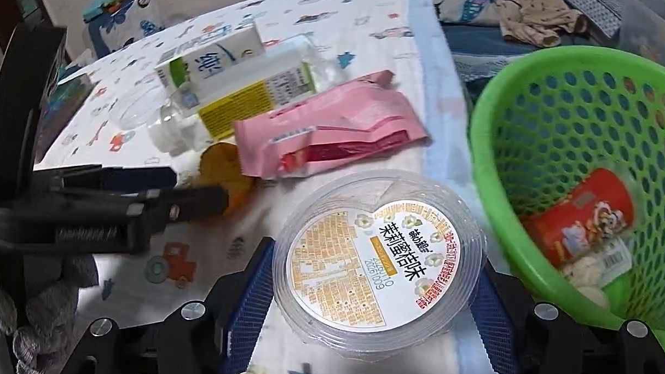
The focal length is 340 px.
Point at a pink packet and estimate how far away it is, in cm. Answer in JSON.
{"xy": [358, 119], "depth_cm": 22.3}
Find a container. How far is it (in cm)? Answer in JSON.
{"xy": [380, 259], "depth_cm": 10.2}
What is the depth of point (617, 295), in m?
0.295
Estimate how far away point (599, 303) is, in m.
0.242
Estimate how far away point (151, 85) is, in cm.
39.4
